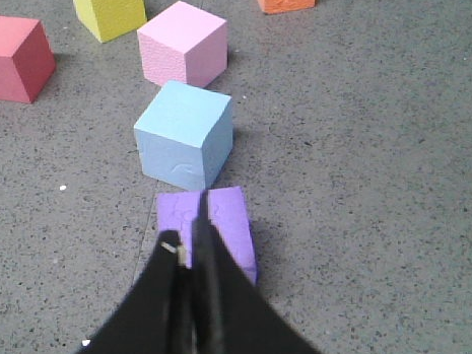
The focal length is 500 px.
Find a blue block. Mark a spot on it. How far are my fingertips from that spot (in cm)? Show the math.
Where the fingertips would meet: pixel (193, 266), depth: about 11.7 cm
Blue block: pixel (185, 128), depth: about 37.8 cm
Forward = object depth - fingertip depth = 37.8 - 11.7 = 26.1 cm
Right of the fingertips: about 0.1 cm
Down from the fingertips: about -3.3 cm
Total distance = sqrt(forward^2 + right^2 + down^2) = sqrt(26.1^2 + 0.1^2 + (-3.3)^2) = 26.3 cm
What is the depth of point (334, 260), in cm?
35.8
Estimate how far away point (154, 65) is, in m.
0.486
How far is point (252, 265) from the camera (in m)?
0.298
